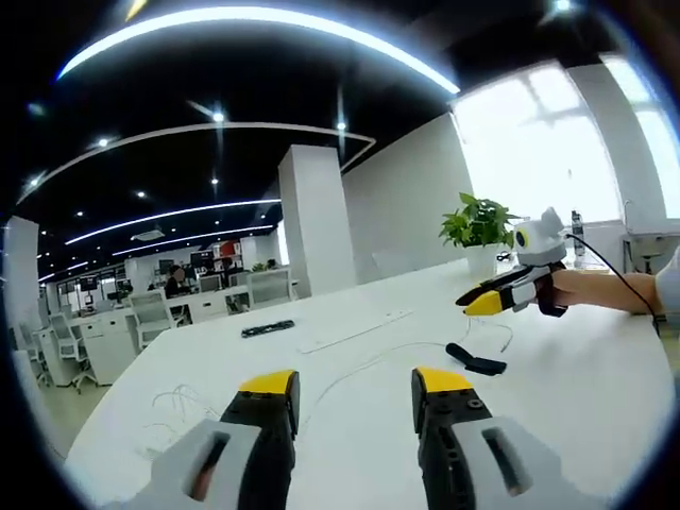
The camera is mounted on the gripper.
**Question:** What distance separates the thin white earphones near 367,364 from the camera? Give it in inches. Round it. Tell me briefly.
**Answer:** The distance from the camera to the thin white earphones near 367,364 is 13 inches.

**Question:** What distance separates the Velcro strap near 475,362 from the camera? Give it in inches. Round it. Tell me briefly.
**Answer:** The distance from the camera to the Velcro strap near 475,362 is 10 inches.

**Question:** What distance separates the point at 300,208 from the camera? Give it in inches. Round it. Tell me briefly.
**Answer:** The distance from the camera to the point at 300,208 is 103 inches.

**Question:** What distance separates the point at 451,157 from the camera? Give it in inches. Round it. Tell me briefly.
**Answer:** The distance from the camera to the point at 451,157 is 86 inches.

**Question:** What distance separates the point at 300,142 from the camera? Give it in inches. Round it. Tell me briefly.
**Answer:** The distance from the camera to the point at 300,142 is 116 inches.

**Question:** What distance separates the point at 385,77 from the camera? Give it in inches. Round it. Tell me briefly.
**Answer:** The distance from the camera to the point at 385,77 is 68 inches.

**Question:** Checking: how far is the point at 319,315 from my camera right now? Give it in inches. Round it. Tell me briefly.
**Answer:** The range from the camera to the point at 319,315 is 26 inches.

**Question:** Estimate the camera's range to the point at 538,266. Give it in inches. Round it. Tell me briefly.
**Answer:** The point at 538,266 sits 9 inches from the camera.

